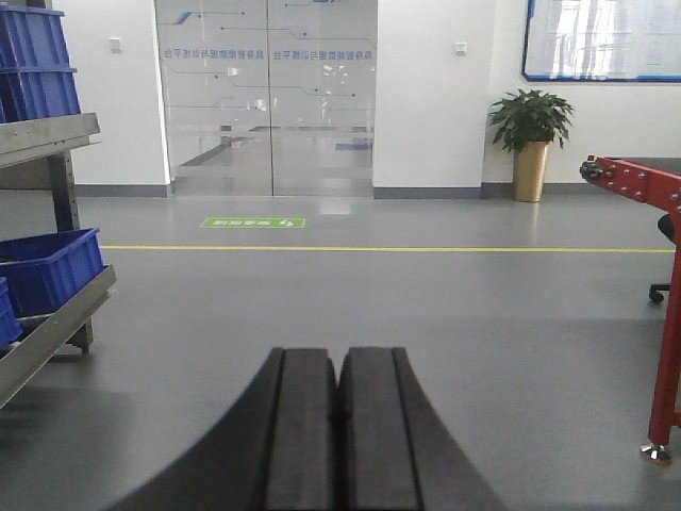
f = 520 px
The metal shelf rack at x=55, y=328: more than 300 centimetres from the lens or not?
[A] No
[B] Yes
[A] No
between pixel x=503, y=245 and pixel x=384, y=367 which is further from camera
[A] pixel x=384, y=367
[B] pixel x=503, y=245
[B] pixel x=503, y=245
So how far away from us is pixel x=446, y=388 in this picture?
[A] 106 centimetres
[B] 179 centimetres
[B] 179 centimetres
